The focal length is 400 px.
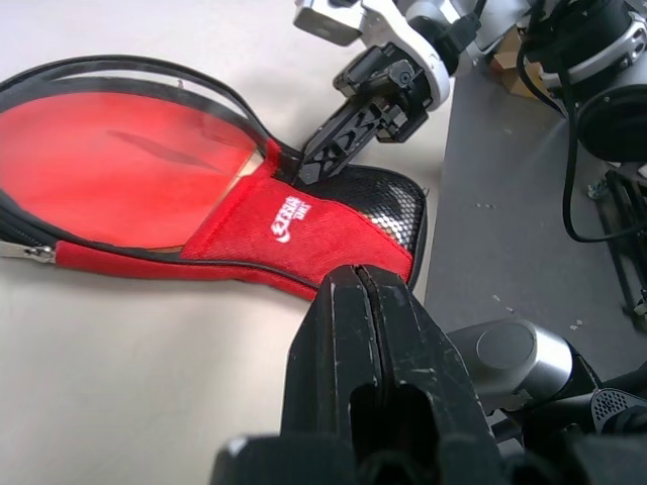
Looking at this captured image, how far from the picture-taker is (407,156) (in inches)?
13.19

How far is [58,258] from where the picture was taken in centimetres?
18.5

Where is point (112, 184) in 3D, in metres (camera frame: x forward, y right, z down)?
(0.220, -0.118, -0.033)

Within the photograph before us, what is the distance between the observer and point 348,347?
2.51 inches

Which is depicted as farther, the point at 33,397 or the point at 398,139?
the point at 398,139

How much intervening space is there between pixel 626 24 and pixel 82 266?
34.3 cm

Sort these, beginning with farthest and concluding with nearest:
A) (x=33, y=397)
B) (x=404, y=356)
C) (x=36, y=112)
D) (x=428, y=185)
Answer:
(x=428, y=185), (x=36, y=112), (x=33, y=397), (x=404, y=356)

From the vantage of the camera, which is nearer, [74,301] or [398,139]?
[74,301]

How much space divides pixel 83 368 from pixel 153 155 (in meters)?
0.13

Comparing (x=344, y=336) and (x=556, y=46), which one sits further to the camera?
(x=556, y=46)

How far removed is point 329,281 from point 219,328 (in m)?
0.13

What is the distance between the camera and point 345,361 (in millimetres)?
62

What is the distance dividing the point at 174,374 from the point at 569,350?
14.17 inches

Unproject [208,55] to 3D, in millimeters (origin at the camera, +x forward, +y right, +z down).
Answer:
(378, -111, -180)

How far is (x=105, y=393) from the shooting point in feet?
0.54

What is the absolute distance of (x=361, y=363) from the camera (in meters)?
0.06

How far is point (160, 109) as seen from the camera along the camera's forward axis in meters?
0.27

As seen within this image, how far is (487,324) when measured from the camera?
40.1 cm

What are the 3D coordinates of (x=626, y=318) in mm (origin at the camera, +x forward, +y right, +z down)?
(1173, 897, 225)

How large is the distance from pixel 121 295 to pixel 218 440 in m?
0.09

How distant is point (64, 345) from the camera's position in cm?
17.3

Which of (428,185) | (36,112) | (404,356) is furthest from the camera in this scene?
(428,185)

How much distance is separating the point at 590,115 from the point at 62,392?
34.3 centimetres
